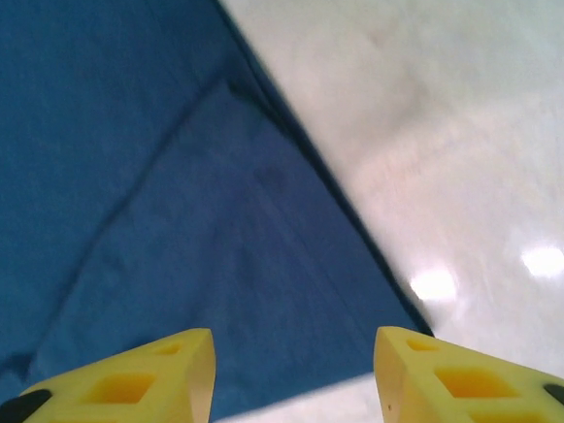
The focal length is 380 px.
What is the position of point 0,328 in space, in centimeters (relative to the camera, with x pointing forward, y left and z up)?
(20.9, 15.3, -6.4)

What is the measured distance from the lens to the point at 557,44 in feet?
0.354

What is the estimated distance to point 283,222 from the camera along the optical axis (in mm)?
150

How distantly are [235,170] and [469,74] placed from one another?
0.281 ft

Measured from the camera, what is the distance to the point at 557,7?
0.105m

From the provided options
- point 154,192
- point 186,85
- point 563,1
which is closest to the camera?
point 563,1

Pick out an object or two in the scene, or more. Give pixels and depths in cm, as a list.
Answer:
- shirt (126,164): 15.4 cm

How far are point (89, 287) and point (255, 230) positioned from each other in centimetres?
9.2

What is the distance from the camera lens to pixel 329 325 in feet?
0.542

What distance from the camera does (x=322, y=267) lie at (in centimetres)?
15.4

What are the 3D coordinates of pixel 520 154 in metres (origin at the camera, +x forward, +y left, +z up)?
(0.122, -0.078, 0.019)

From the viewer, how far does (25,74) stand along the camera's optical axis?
14.8cm

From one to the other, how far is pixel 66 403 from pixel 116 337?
5.78 inches

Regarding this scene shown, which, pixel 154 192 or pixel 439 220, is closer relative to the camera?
pixel 439 220

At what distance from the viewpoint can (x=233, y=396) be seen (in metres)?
0.195

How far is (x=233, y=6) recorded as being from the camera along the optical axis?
123mm

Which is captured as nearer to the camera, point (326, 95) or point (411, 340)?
point (411, 340)
